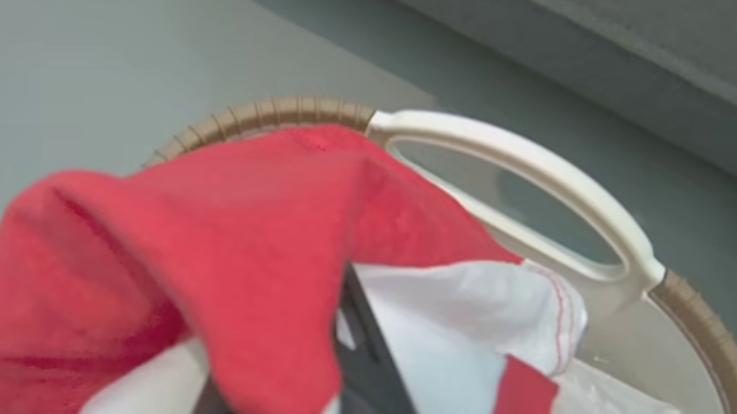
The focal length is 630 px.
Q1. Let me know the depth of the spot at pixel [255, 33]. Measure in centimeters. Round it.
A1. 43

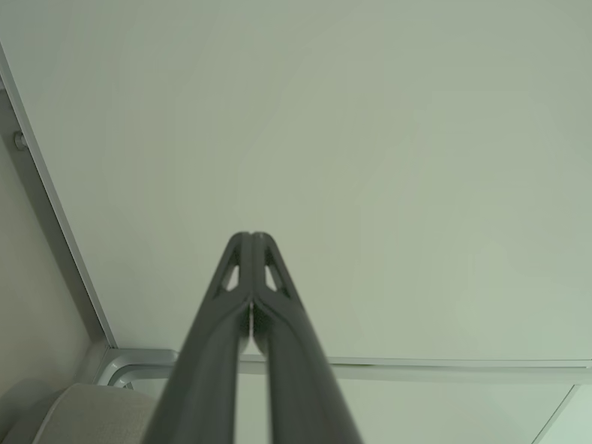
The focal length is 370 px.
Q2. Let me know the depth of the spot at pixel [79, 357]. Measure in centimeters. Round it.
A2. 80

